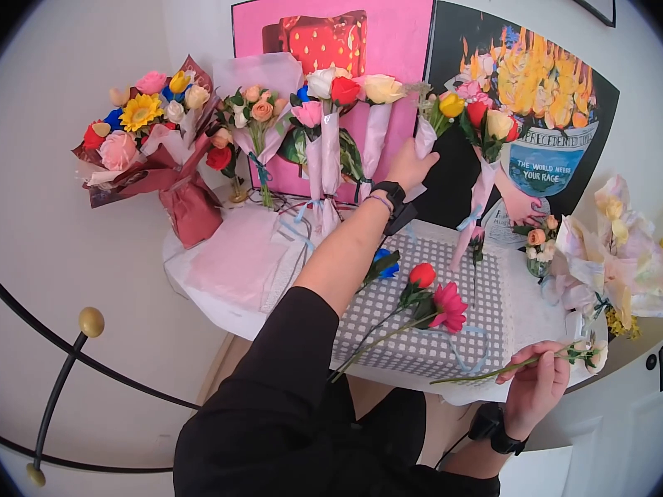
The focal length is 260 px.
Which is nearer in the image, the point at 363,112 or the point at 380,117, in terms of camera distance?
the point at 380,117

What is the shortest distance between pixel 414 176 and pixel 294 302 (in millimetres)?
292

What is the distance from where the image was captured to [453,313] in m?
0.422

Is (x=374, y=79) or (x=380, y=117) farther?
(x=380, y=117)

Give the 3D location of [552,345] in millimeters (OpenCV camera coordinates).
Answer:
(222, 94, 169)

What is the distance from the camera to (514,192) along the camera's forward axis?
491mm

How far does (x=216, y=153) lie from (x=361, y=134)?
0.346m

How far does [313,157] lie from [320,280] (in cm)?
32.9

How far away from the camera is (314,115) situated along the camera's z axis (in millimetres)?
446

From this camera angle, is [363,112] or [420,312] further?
[363,112]

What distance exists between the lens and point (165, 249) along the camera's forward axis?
1.990ft

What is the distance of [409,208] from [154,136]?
477mm

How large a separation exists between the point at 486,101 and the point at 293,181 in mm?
540

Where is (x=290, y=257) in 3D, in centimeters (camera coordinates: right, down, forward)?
(-9.4, 2.0, 57.8)

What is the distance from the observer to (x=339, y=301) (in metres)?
0.314

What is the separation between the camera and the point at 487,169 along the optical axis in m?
0.411

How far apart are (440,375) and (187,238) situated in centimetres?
69.9

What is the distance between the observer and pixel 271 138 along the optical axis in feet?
1.851

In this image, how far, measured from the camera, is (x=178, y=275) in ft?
1.813

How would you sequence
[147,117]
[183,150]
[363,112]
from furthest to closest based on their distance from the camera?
[363,112] → [183,150] → [147,117]

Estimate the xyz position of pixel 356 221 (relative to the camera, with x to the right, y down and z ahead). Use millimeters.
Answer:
(34, -38, 352)

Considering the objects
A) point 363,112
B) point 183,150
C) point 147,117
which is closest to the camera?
point 147,117

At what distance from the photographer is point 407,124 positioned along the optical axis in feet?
1.614
